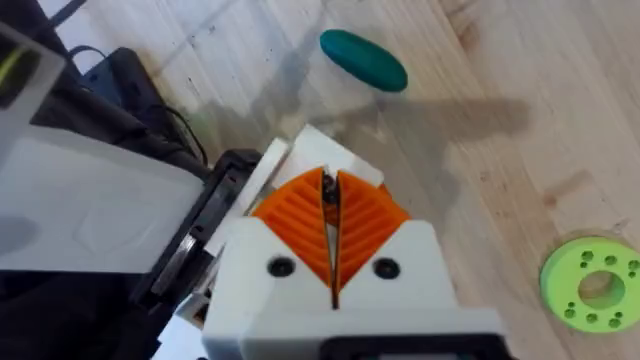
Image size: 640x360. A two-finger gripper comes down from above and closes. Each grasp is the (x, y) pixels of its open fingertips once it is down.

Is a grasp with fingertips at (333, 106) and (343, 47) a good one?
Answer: No

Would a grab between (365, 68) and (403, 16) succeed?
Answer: No

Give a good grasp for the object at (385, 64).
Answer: [[349, 87], [379, 34]]

